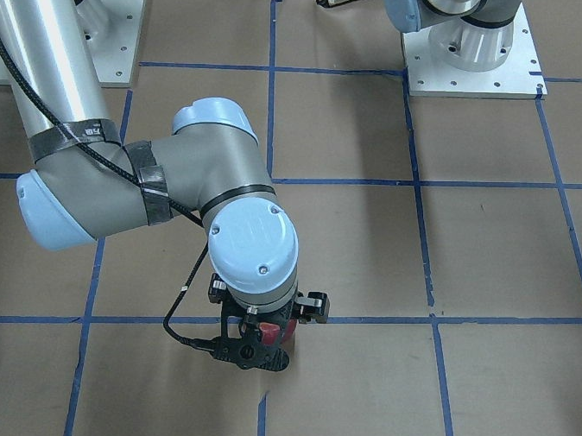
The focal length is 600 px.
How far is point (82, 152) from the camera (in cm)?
52.9
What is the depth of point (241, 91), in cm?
105.3
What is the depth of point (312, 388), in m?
0.81
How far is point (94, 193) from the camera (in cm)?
53.2
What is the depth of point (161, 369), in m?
0.81
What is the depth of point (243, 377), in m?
0.81
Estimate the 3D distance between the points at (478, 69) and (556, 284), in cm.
42.7
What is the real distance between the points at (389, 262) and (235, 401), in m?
0.30
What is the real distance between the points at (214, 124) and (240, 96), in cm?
50.3
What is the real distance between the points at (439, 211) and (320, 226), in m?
0.19
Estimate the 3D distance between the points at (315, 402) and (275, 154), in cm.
40.9
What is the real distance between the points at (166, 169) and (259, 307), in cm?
17.5
